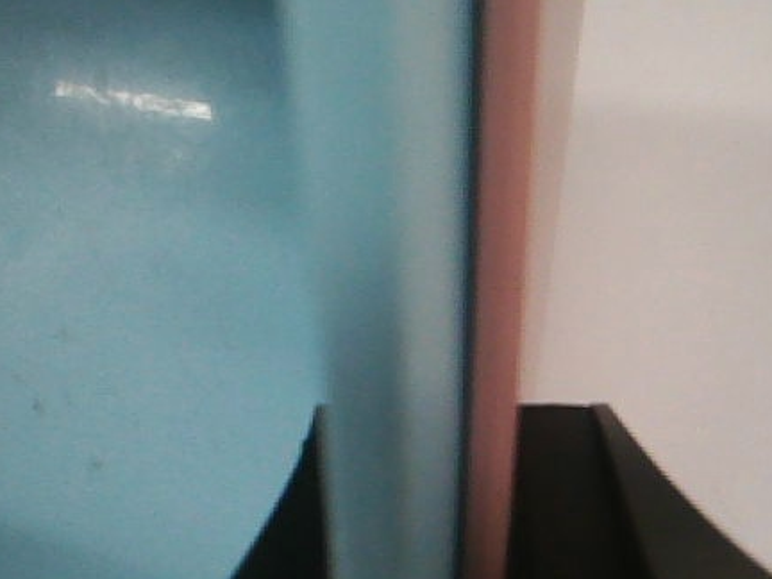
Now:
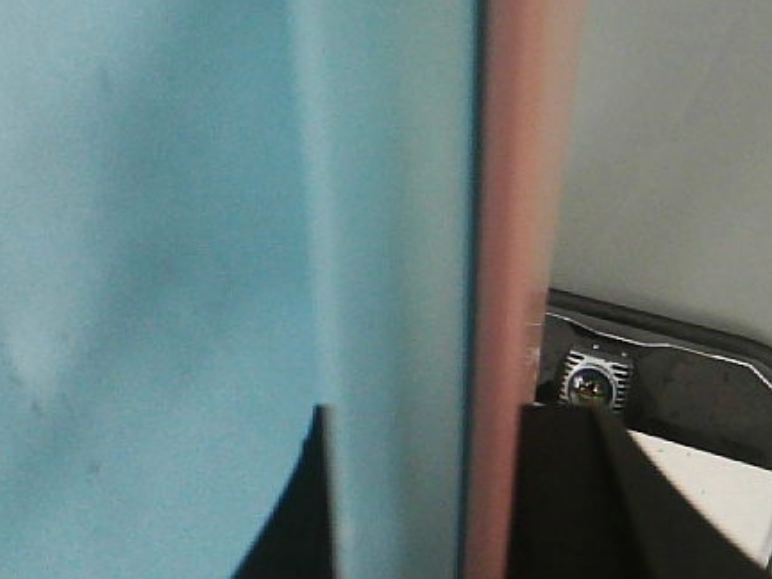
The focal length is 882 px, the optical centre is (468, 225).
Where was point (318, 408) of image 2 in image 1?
[316, 410]
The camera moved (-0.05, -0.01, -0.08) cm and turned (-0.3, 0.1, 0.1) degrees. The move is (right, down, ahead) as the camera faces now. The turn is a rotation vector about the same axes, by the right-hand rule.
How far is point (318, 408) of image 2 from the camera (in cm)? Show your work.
Same point in image 1: (316, 410)
Lens distortion: small
With the camera's turn undone = (316, 410) rotated by (0.3, -0.1, -0.1) degrees = (315, 406)
Shift in x = 315 - 318 = -3 px, too small to triangulate
Depth ≈ 18.1 cm
